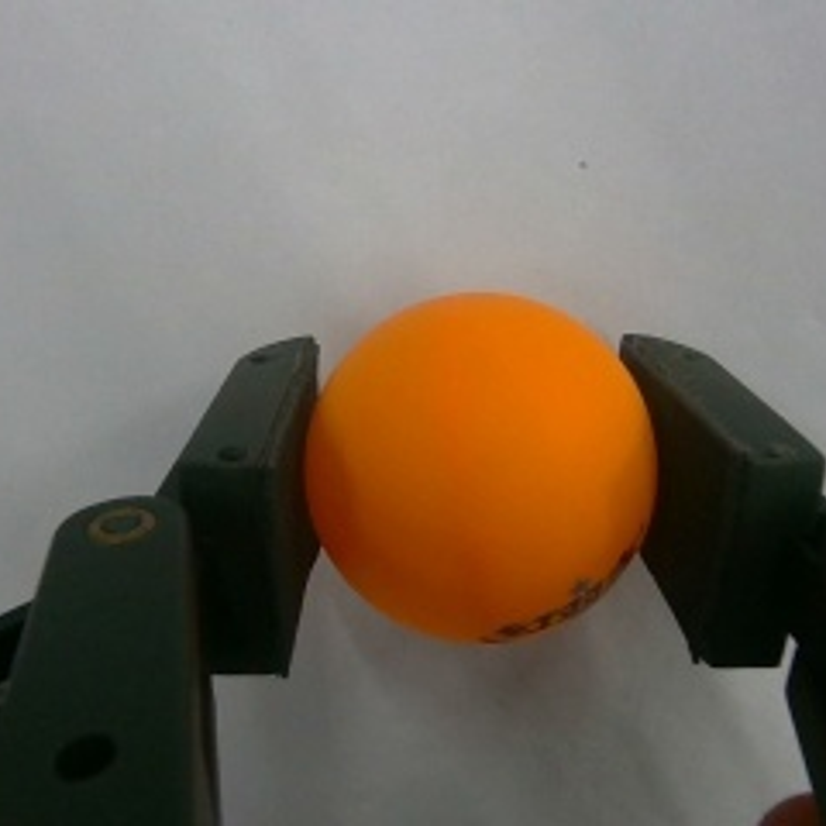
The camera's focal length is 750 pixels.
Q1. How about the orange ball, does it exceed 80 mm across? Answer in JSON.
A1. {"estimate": false}

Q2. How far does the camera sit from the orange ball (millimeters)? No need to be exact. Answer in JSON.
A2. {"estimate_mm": 75}

